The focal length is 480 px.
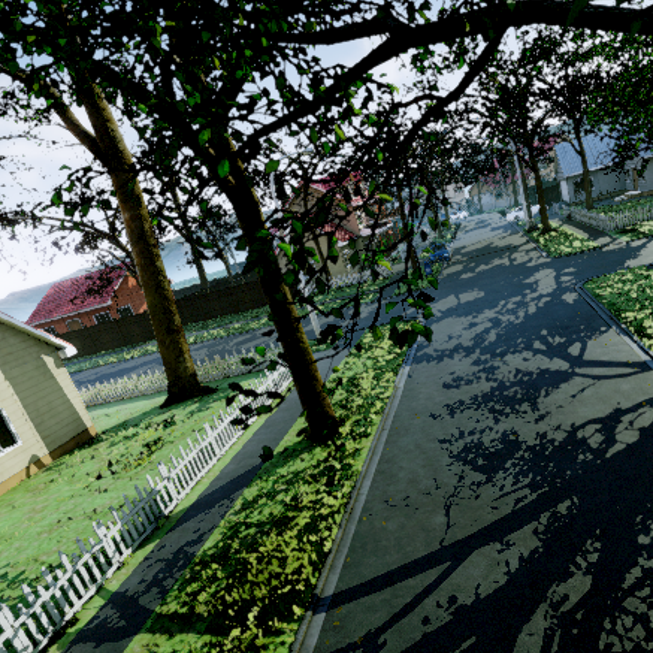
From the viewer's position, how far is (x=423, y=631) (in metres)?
5.95

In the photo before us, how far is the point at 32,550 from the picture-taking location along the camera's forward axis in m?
11.4

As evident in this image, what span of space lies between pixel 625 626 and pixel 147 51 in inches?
361

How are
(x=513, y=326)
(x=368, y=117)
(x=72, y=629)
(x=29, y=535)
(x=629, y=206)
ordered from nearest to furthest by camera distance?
(x=368, y=117) < (x=72, y=629) < (x=29, y=535) < (x=513, y=326) < (x=629, y=206)

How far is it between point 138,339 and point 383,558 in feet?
129

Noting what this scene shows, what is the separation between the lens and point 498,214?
2827 inches

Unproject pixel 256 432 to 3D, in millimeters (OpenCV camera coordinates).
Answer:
(-2009, 3210, 14470)

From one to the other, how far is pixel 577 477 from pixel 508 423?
261cm

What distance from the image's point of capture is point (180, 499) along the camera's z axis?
458 inches

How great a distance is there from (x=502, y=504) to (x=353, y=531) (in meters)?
2.74

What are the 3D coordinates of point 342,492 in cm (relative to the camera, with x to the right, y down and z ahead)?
(38, 351, 988)

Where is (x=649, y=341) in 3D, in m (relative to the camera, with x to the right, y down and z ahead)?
(8.73, 0.41, 11.90)

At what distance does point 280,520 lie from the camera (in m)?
9.53

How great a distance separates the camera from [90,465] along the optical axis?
1587cm

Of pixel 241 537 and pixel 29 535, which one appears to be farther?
pixel 29 535

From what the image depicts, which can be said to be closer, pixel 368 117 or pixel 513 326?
pixel 368 117

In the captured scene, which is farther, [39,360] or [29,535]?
[39,360]

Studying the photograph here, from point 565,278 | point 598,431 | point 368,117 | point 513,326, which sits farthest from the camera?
point 565,278

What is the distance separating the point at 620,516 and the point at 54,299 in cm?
5842

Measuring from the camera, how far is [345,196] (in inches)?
210

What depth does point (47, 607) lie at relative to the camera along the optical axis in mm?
8314

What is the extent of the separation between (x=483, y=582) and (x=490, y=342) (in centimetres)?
1072

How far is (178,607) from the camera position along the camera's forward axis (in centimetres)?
795
